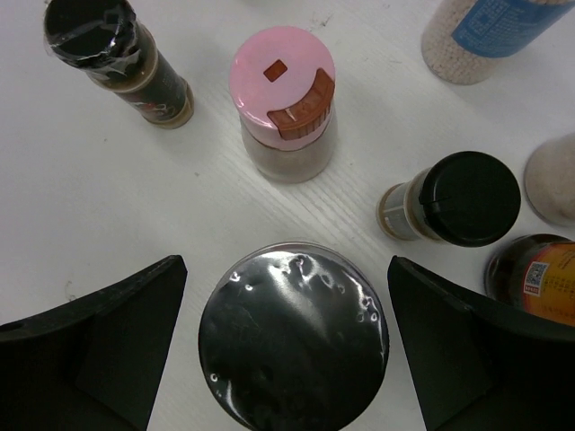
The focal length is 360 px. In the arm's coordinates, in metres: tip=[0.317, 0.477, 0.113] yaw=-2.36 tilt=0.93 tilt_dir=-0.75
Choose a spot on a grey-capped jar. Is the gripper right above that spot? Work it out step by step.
Grey-capped jar: pixel (292, 345)
Spot straight below the gripper: (284, 263)
Offset right in the picture ≈ 0.005 m
Offset up in the picture ≈ -0.020 m
Picture right, in the arm's axes = (cos(yaw), sin(yaw)) = (cos(-2.36), sin(-2.36)) = (-0.710, -0.704)
Picture up, in the arm's axes = (-sin(yaw), cos(yaw)) = (0.704, -0.710)
Move = offset right × picture right + offset up × picture up = 0.005 × (-0.710, -0.704) + (-0.020) × (0.704, -0.710) = (-0.018, 0.011) m
Goal = tip + move = (0.317, 0.477) + (-0.018, 0.011) = (0.299, 0.488) m
Distance to move = √((-0.018)² + 0.011²) = 0.021 m
Lined up (within 0.02 m)? 0.021 ≥ 0.02, so no
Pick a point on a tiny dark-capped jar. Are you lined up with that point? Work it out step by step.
Tiny dark-capped jar: pixel (454, 205)
Spot straight below the gripper: (284, 263)
Offset right in the picture ≈ 0.070 m
Offset up in the picture ≈ 0.024 m
Picture right, in the arm's axes = (cos(yaw), sin(yaw)) = (cos(-2.36), sin(-2.36)) = (-0.710, -0.704)
Picture up, in the arm's axes = (-sin(yaw), cos(yaw)) = (0.704, -0.710)
Move = offset right × picture right + offset up × picture up = 0.070 × (-0.710, -0.704) + 0.024 × (0.704, -0.710) = (-0.033, -0.066) m
Goal = tip + move = (0.317, 0.477) + (-0.033, -0.066) = (0.284, 0.411) m
Distance to move = √((-0.033)² + (-0.066)²) = 0.074 m
Lined up (within 0.02 m)? 0.074 ≥ 0.02, so no
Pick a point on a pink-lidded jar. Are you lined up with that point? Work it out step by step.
Pink-lidded jar: pixel (283, 100)
Spot straight below the gripper: (284, 263)
Offset right in the picture ≈ 0.000 m
Offset up in the picture ≈ 0.068 m
Picture right, in the arm's axes = (cos(yaw), sin(yaw)) = (cos(-2.36), sin(-2.36)) = (-0.710, -0.704)
Picture up, in the arm's axes = (-sin(yaw), cos(yaw)) = (0.704, -0.710)
Move = offset right × picture right + offset up × picture up = 0.000 × (-0.710, -0.704) + 0.068 × (0.704, -0.710) = (0.048, -0.048) m
Goal = tip + move = (0.317, 0.477) + (0.048, -0.048) = (0.365, 0.429) m
Distance to move = √(0.048² + (-0.048)²) = 0.068 m
Lined up (within 0.02 m)? 0.068 ≥ 0.02, so no
